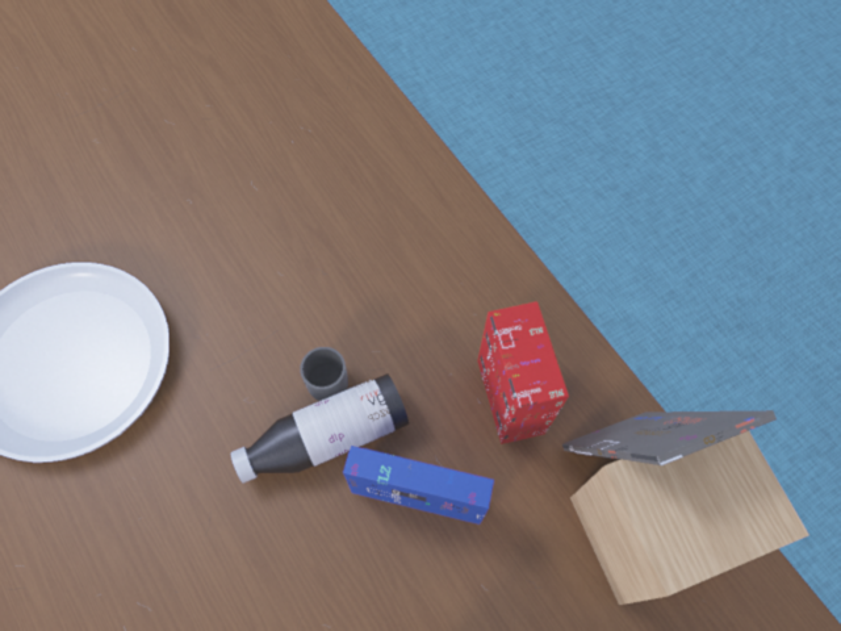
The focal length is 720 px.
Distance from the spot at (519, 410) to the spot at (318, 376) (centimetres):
22.3 cm
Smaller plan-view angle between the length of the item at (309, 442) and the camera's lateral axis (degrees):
24°
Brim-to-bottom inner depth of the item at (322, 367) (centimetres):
4.1 cm
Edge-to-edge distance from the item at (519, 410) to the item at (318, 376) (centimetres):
13.2 cm
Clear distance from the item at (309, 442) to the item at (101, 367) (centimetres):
10.0 cm
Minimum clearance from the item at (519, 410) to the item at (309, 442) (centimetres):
8.4 cm
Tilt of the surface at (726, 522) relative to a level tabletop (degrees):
0°
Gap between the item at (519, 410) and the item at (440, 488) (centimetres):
5.5 cm
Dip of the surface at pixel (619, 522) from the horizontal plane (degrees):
90°
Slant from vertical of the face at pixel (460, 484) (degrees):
90°
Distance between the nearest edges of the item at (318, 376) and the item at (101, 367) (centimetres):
13.6 cm
